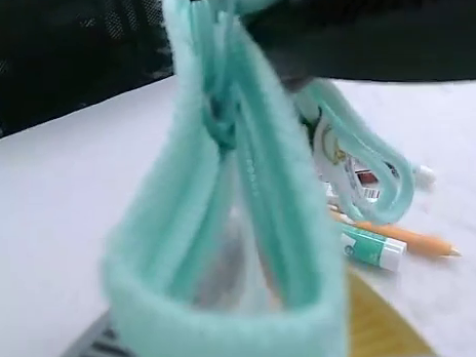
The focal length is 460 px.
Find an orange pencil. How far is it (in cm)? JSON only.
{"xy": [420, 243], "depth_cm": 29.8}
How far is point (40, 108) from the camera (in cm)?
62.1
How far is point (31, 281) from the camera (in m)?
0.32
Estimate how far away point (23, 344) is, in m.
0.28
